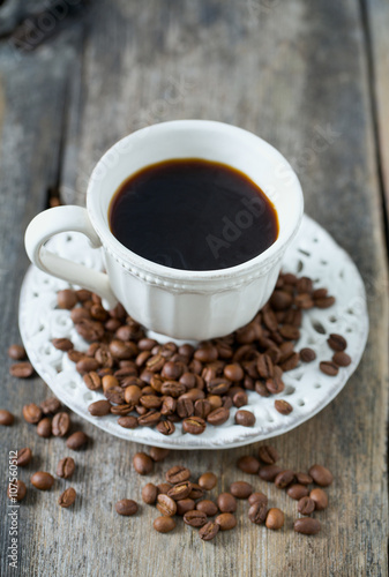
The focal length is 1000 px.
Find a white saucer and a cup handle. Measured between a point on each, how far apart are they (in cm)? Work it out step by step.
White saucer: pixel (230, 434), depth ≈ 40.5 cm
Cup handle: pixel (59, 263), depth ≈ 41.0 cm
Gap in the image plane ≈ 9.8 cm
Depth gap = 41.0 - 40.5 = 0.5 cm
Distance = √(gap in the image plane² + depth gap²) = √(9.8² + 0.5²) = 9.8 cm
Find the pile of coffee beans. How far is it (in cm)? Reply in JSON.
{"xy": [187, 366], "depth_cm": 42.6}
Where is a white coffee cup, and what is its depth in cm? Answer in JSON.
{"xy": [162, 282], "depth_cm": 38.3}
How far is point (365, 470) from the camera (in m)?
0.43
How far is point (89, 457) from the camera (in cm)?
42.0
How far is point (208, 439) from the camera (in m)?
0.40
